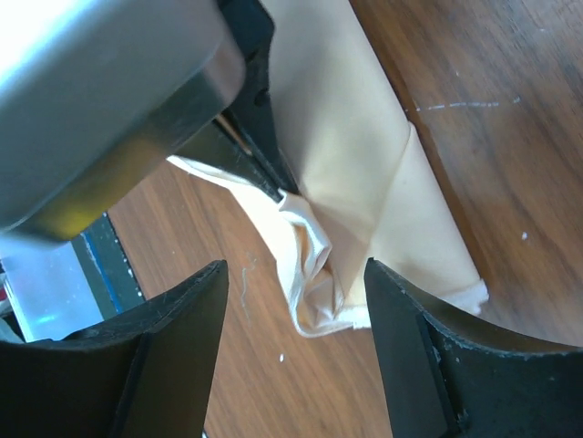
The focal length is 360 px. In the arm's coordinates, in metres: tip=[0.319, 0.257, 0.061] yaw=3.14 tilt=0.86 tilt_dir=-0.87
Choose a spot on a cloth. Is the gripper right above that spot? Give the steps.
Cloth: pixel (371, 201)
Spot straight below the gripper: (329, 251)
Gap right in the image ≈ 0.011 m
Gap up in the image ≈ 0.022 m
Image right, in the arm's axes = (cos(yaw), sin(yaw)) = (cos(3.14), sin(3.14)) = (-1.000, 0.002)
Image up, in the arm's axes = (-sin(yaw), cos(yaw)) = (-0.002, -1.000)
Move = gap right × image right + gap up × image up = 0.011 × (-1.000, 0.002) + 0.022 × (-0.002, -1.000) = (-0.011, -0.022) m
Target = tip + move = (0.319, 0.257) + (-0.011, -0.022) = (0.308, 0.235) m
Distance to move = √((-0.011)² + (-0.022)²) = 0.025 m
Lined up (within 0.02 m)? 0.025 ≥ 0.02, so no
